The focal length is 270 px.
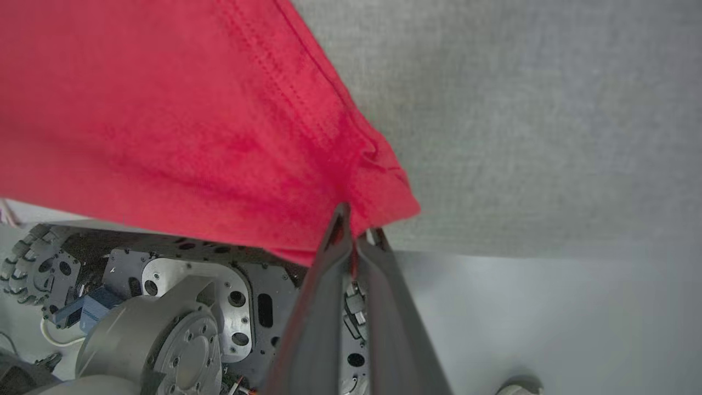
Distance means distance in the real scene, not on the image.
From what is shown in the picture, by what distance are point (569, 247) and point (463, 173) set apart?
0.059 metres

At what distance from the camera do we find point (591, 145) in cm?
10.3

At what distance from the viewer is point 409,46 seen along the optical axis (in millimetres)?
101

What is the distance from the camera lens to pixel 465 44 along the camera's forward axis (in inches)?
3.89

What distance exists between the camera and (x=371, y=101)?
10.9 centimetres

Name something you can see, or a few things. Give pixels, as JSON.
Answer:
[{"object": "smooth grey floor", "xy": [548, 318]}, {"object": "knobby wheel", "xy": [27, 269]}]

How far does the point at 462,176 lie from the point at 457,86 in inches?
1.43

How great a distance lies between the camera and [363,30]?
0.101 metres

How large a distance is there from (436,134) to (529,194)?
4.7 cm

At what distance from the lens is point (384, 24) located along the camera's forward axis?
100mm

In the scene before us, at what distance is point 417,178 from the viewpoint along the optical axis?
0.381 feet

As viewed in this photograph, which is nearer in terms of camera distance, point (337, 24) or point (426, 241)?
point (337, 24)

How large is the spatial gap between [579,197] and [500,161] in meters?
0.037

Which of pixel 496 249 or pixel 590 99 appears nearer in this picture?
pixel 590 99

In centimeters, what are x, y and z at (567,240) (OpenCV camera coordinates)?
(9.6, 2.0, 11.6)

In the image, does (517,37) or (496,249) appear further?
(496,249)

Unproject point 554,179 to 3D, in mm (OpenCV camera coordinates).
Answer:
(84, -6, 109)

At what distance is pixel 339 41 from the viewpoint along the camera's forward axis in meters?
0.103
